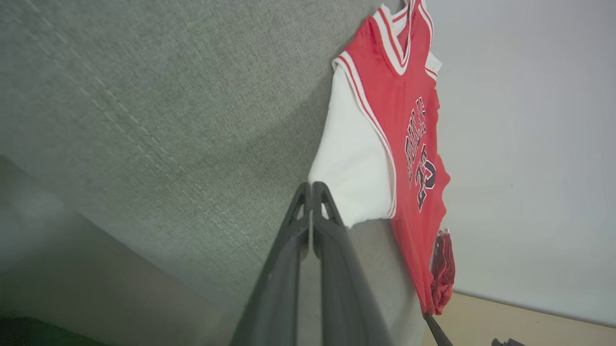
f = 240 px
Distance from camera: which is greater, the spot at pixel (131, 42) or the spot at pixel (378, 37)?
The spot at pixel (378, 37)

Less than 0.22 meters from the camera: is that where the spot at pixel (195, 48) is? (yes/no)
Yes

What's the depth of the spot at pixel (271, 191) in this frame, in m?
0.169 meters

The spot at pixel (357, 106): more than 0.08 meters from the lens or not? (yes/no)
Yes

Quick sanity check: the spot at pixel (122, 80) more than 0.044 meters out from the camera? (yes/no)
Yes

